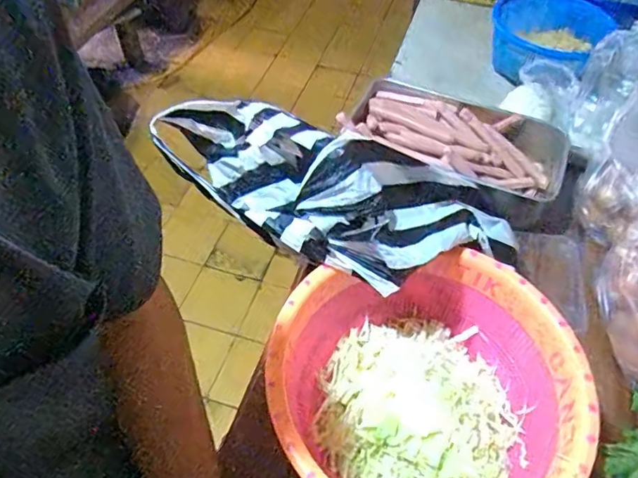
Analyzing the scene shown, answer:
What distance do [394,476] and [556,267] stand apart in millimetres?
409

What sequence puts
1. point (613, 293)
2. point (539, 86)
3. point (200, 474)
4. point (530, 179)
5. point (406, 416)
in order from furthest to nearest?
point (539, 86)
point (530, 179)
point (613, 293)
point (406, 416)
point (200, 474)

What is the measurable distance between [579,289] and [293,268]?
0.963m

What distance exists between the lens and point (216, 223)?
1.630 metres

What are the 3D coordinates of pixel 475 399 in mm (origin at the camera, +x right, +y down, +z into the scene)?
(178, 183, 579)

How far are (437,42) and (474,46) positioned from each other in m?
0.124

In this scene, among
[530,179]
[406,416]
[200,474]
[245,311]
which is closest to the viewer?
[200,474]

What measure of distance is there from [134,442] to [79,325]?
0.326 ft

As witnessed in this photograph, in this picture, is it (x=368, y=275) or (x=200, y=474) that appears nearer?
(x=200, y=474)

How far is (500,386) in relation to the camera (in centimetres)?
62.3

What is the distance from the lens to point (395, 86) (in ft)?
2.954

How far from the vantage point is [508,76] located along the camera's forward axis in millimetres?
1023

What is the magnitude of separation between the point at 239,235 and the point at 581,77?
1.066 m

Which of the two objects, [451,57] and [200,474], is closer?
[200,474]

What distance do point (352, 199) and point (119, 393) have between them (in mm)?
287

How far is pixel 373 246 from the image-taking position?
1.783 ft

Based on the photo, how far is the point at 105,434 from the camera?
1.299 feet

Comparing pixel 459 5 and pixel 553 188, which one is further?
pixel 459 5

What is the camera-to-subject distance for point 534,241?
800mm

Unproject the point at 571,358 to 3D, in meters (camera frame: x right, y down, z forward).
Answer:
(0.262, 0.124, 0.526)

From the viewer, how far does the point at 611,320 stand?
0.677 meters

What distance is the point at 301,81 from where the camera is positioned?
7.771 feet

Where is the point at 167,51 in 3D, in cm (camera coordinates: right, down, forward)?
(-65.2, -80.6, 222.3)
